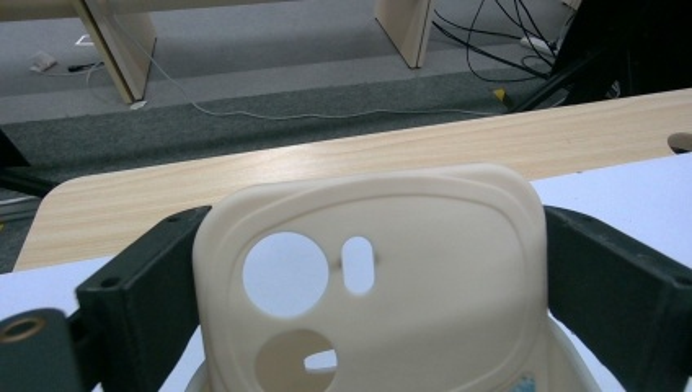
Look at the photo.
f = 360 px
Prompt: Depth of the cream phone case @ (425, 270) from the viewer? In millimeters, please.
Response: 72 mm

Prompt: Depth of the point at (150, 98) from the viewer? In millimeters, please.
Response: 1442 mm

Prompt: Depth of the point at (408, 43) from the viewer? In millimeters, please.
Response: 1572 mm

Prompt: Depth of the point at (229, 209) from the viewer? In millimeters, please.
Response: 68 mm

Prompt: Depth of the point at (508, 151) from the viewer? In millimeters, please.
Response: 317 mm

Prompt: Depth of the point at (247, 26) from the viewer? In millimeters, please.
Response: 1882 mm

